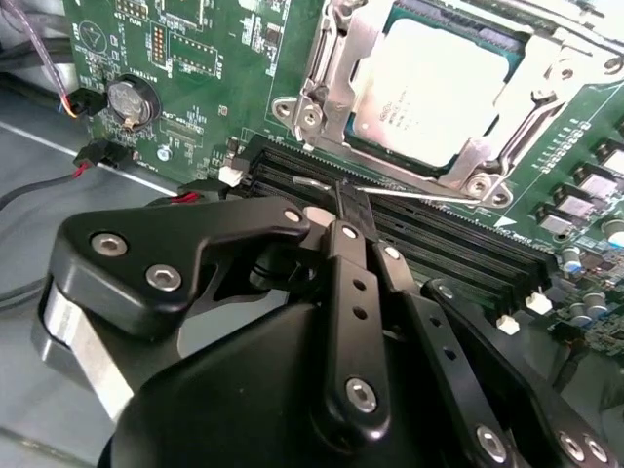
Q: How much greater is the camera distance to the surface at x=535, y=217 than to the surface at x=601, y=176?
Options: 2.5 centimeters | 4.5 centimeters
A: 2.5 centimeters
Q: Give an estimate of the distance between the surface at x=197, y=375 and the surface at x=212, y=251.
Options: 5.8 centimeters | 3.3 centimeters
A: 3.3 centimeters
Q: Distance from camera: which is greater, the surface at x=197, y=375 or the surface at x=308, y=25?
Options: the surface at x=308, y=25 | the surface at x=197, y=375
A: the surface at x=308, y=25
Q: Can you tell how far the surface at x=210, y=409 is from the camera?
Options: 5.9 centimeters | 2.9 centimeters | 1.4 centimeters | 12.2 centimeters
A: 5.9 centimeters
